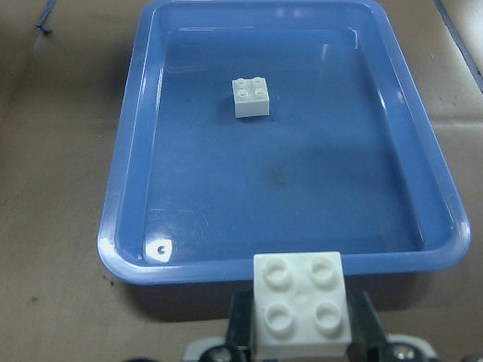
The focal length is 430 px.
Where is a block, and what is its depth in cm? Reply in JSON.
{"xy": [301, 321], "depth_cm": 14.2}
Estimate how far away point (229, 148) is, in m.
0.381
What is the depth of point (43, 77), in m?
0.432
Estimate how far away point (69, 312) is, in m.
0.289
